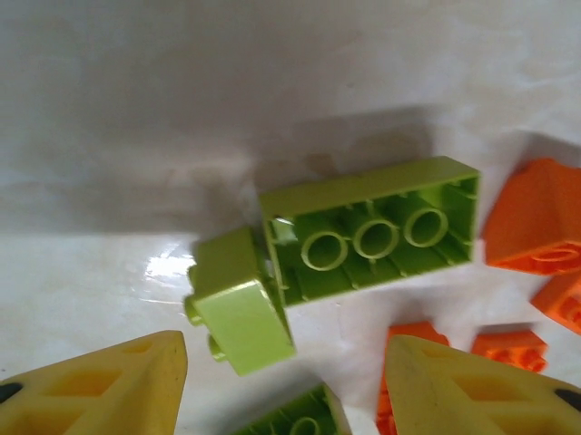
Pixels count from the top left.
**If a cursor that belongs on the small lime brick at <238, 313> sat on the upturned oblong lime brick at <372, 236> instead, which way would it be off, right or left?**
Right.

**Two claims: the small lime brick at <238, 313> is to the left of the upturned oblong lime brick at <372, 236>, or the small lime brick at <238, 313> is to the right of the upturned oblong lime brick at <372, 236>, from the camera's view. Which direction appears in the false claim: right or left?**
Right.

